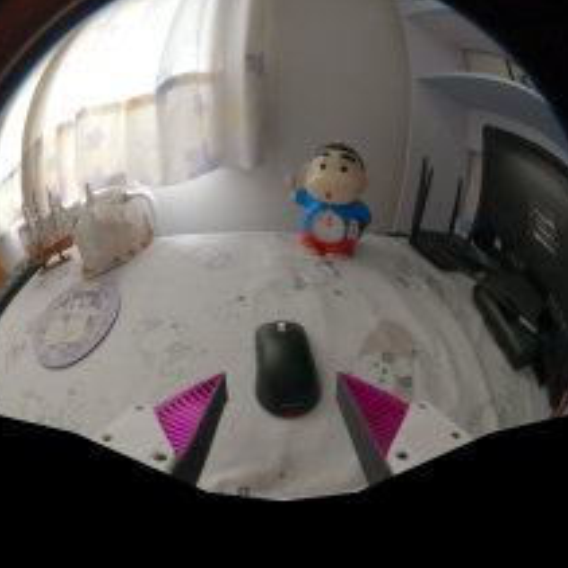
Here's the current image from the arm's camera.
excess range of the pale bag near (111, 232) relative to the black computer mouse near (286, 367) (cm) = 14.6
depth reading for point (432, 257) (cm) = 47.0
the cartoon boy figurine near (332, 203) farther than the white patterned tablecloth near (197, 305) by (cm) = 5.5
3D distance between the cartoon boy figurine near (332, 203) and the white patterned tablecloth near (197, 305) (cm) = 28.1
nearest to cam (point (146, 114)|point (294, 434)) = point (294, 434)
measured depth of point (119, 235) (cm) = 40.2
